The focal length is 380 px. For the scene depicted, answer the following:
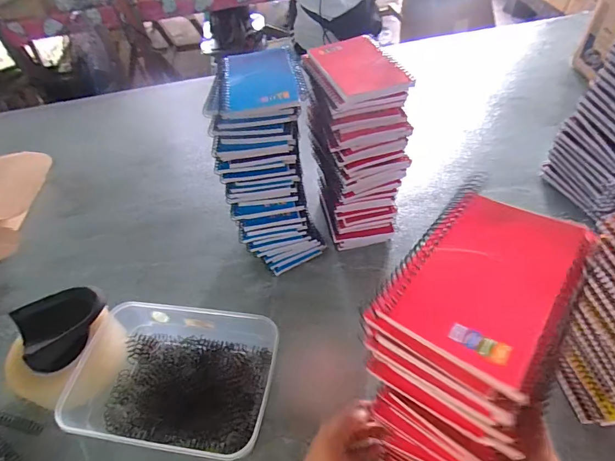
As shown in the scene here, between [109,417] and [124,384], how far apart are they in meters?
0.040

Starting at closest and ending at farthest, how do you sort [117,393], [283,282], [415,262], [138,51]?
1. [415,262]
2. [117,393]
3. [283,282]
4. [138,51]

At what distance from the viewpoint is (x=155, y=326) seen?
52.6 centimetres

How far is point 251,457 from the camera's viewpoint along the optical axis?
427mm

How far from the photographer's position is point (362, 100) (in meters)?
0.408

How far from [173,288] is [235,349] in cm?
15.2

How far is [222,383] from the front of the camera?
47.9 centimetres

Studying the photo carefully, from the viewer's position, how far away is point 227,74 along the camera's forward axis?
462 millimetres

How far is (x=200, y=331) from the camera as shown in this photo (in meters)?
0.513

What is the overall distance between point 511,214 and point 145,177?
2.565 feet

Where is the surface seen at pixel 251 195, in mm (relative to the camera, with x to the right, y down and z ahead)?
(-76, -47, 509)

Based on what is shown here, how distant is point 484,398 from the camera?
0.205 metres

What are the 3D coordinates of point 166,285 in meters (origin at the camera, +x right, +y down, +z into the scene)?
(-0.221, 0.086, 0.587)

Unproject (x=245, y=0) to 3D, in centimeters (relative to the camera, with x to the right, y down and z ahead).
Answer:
(-33.7, -124.4, 203.2)

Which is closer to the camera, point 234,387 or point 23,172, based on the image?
point 234,387

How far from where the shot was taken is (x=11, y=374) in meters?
0.499

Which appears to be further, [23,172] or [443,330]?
[23,172]

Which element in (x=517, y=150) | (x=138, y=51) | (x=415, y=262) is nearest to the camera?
(x=415, y=262)

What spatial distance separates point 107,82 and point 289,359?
1693 millimetres

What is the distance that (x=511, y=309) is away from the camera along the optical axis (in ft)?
0.712

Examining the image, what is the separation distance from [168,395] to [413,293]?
1.238 feet

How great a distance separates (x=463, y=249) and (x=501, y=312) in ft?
0.165
